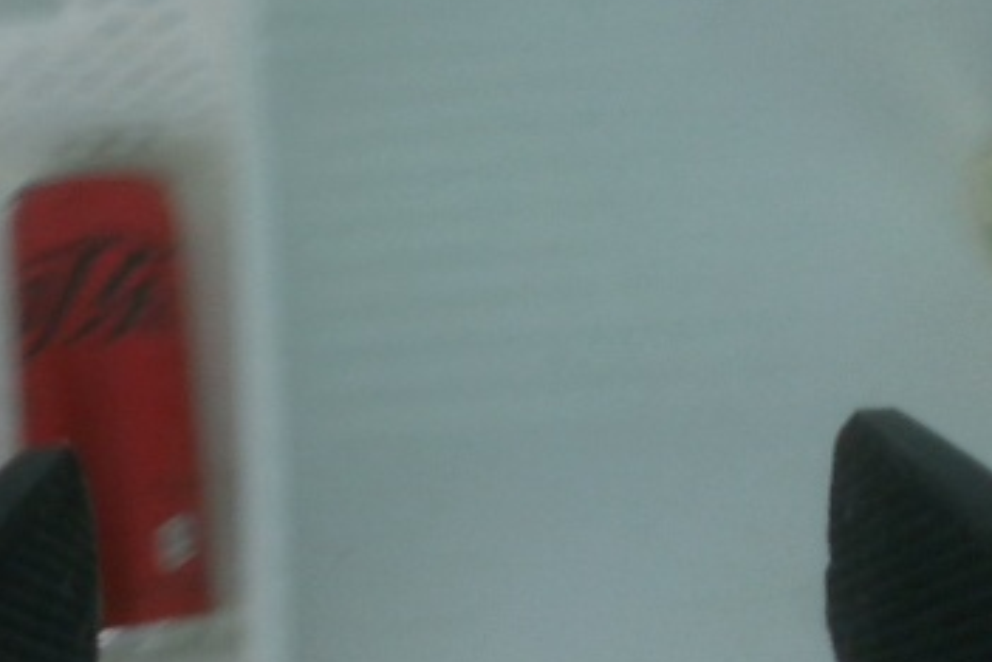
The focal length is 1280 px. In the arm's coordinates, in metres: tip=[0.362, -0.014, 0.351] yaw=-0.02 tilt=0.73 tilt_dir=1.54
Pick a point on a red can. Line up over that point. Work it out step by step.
Red can: at (100, 275)
Spot straight below the gripper: (458, 634)
Gap right in the picture ≈ -0.109 m
Gap up in the picture ≈ 0.109 m
Picture right, in the arm's axes = (cos(yaw), sin(yaw)) = (cos(-0.02), sin(-0.02)) = (1.000, -0.020)
Picture up, in the arm's axes = (-sin(yaw), cos(yaw)) = (0.020, 1.000)
Move = gap right * picture right + gap up * picture up = -0.109 * (1.000, -0.020) + 0.109 * (0.020, 1.000) = (-0.107, 0.111) m
Target = tip + move = (0.362, -0.014) + (-0.107, 0.111) = (0.255, 0.097) m
Length of the move = sqrt((-0.107)^2 + 0.111^2) = 0.154 m
Lined up to begin with (within 0.02 m)? 0.154 >= 0.02, so no
